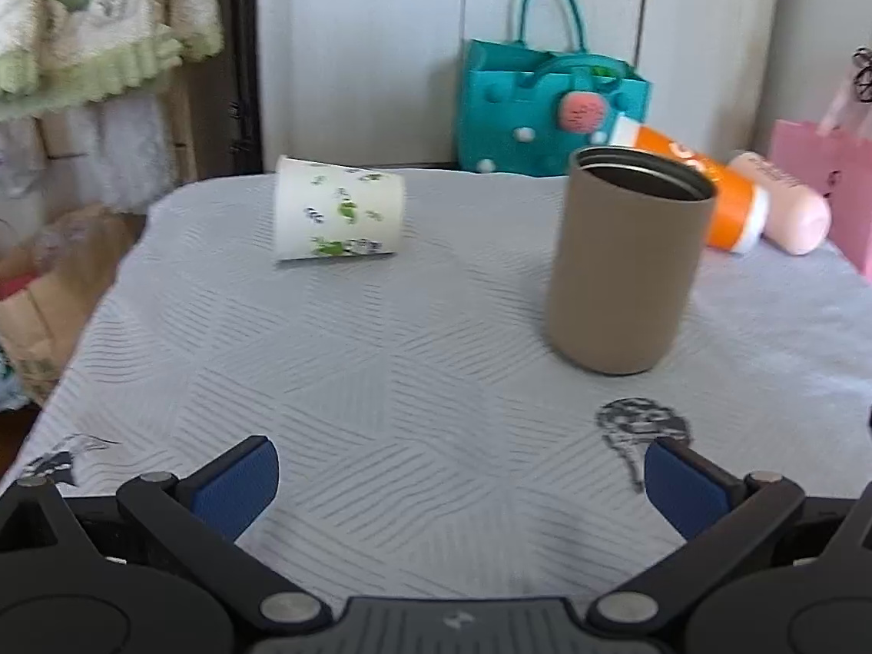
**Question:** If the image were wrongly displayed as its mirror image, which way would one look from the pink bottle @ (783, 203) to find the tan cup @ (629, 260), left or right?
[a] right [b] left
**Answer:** [a] right

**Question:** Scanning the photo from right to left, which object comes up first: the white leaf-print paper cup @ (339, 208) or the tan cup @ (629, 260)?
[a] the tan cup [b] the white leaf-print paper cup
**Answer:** [a] the tan cup

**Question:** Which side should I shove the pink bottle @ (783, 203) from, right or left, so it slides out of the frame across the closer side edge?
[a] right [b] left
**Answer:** [b] left

